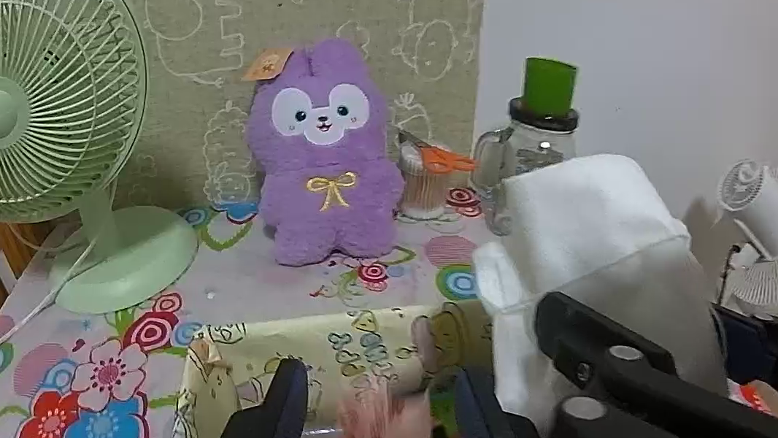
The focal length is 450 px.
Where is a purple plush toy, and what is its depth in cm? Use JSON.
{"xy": [317, 126], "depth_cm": 39.6}
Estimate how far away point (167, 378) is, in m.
0.309
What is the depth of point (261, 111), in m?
0.405
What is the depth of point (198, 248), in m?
0.450
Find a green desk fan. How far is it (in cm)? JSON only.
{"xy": [25, 77], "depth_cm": 20.5}
